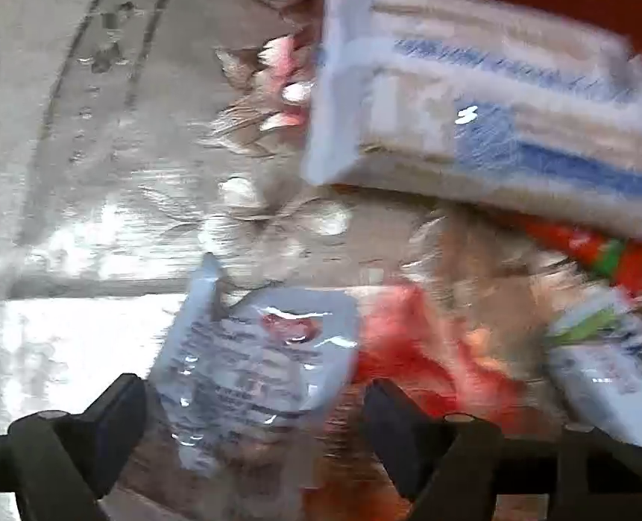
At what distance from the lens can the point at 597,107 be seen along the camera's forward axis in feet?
0.58

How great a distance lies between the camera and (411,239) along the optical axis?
19.1 centimetres

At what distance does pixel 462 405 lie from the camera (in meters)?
0.17

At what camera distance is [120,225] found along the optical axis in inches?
7.09

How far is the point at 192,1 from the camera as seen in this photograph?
8.73 inches

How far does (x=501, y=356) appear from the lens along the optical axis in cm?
18.0

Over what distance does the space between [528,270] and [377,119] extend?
78 mm

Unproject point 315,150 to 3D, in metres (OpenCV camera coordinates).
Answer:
(-0.001, -0.034, 0.171)

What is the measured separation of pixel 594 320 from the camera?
17.1cm

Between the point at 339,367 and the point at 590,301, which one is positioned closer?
the point at 339,367

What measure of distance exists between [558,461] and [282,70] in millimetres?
176

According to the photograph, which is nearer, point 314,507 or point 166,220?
point 314,507

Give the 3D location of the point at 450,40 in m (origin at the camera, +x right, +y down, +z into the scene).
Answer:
(0.048, -0.078, 0.184)

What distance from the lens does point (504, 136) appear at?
16.5 centimetres

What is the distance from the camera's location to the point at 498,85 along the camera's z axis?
174 mm

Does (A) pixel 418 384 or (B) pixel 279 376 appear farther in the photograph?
(A) pixel 418 384

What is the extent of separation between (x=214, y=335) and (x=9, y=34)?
0.566ft

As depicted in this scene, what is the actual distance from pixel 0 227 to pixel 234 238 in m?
0.09

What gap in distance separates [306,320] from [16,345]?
96 mm

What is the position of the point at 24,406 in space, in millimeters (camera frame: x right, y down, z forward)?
(-94, 47, 155)

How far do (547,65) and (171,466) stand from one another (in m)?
0.18
